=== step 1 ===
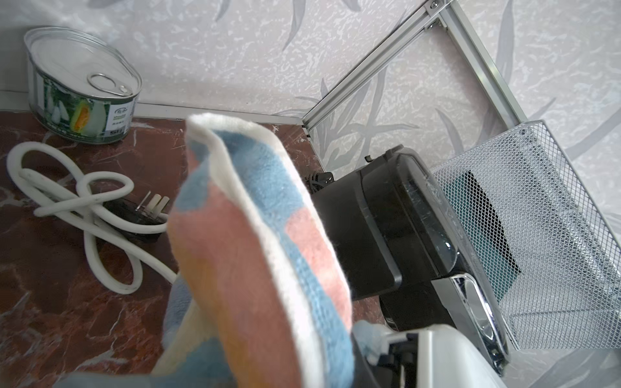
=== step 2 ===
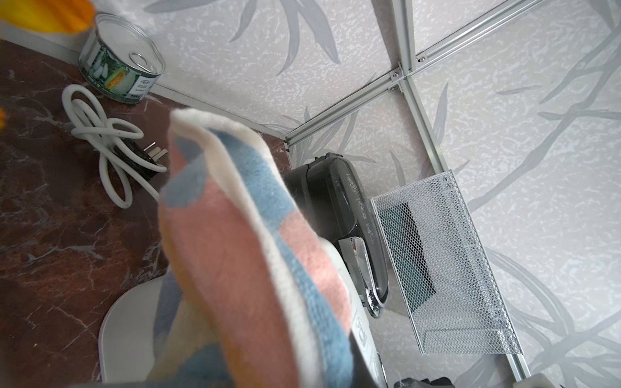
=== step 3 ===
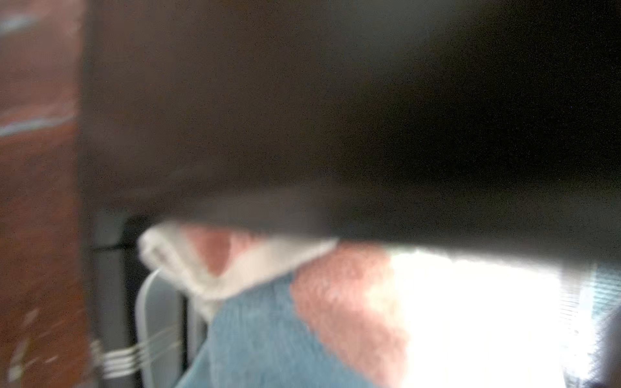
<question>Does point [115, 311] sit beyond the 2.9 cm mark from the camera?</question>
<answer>yes</answer>
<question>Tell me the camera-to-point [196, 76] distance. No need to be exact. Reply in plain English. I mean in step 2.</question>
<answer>Point [196, 76] is at a depth of 40 cm.</answer>
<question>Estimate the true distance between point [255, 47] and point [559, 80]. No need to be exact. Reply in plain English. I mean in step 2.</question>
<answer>The direct distance between point [255, 47] and point [559, 80] works out to 63 cm.</answer>
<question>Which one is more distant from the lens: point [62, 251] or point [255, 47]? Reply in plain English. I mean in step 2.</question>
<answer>Of point [62, 251] and point [255, 47], the one farther from the camera is point [255, 47].</answer>
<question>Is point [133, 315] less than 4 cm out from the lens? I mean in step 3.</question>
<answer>no</answer>
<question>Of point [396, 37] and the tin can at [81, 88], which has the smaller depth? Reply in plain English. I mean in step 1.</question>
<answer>Comparing point [396, 37] with the tin can at [81, 88], the nearer to the camera is the tin can at [81, 88].</answer>
